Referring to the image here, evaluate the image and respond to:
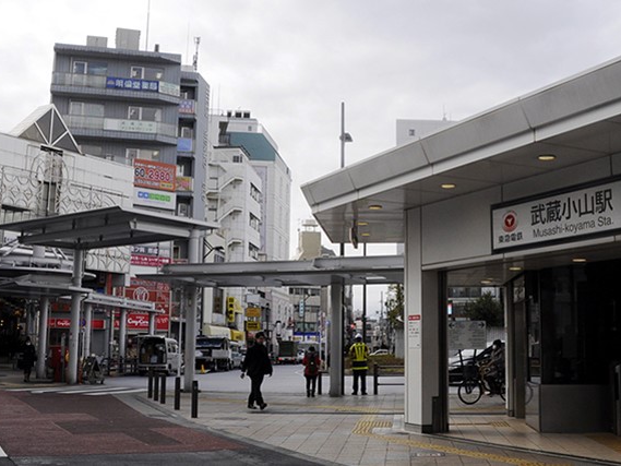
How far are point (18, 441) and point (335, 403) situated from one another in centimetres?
1077

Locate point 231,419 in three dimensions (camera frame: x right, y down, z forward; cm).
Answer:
(-156, 372, 1604)

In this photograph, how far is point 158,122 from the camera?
207 feet

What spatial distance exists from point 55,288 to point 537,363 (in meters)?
17.8

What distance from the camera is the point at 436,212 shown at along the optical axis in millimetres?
13852

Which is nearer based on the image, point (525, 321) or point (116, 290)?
point (525, 321)

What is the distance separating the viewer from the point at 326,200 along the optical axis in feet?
45.9

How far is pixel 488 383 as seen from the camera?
22.2 m

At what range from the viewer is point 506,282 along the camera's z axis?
55.6 feet

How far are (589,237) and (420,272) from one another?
418 centimetres

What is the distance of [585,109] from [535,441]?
5924mm

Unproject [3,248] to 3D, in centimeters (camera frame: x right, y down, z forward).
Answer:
(-1337, 67, 3497)

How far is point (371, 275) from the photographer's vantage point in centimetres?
2345

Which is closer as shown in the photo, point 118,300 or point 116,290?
point 118,300

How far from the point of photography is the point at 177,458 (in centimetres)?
1038

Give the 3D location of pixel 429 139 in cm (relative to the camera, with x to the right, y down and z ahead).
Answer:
(164, -129, 1113)

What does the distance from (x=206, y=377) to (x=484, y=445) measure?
28.6m

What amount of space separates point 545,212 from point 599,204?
1.07m

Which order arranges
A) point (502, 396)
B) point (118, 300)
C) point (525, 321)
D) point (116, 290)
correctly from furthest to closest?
point (116, 290) → point (118, 300) → point (502, 396) → point (525, 321)

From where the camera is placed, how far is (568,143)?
31.9 feet

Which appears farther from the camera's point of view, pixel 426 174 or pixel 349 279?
pixel 349 279

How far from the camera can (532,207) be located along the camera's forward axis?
37.9 ft

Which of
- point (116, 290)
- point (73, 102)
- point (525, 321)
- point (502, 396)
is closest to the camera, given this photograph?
point (525, 321)
